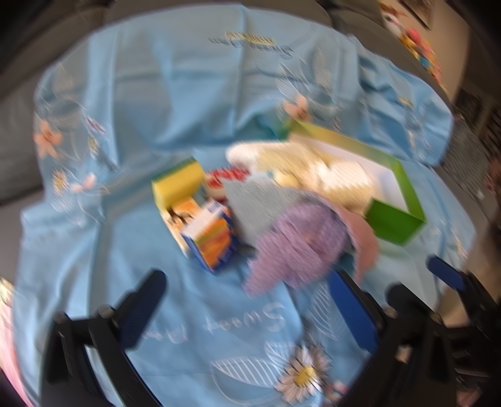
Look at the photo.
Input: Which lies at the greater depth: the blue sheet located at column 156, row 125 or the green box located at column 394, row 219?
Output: The blue sheet
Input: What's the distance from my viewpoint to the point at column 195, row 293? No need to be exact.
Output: Roughly 8 inches
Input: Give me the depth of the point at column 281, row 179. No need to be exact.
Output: Roughly 8 inches
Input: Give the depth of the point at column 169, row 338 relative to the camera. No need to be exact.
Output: Roughly 7 inches
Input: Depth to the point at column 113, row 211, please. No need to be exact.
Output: Roughly 10 inches
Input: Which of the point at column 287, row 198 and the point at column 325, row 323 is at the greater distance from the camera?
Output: The point at column 325, row 323
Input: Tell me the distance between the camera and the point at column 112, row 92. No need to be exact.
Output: Roughly 10 inches
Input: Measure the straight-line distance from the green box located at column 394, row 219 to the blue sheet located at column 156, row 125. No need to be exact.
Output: Roughly 18 inches
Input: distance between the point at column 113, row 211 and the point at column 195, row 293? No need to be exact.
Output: Roughly 8 inches
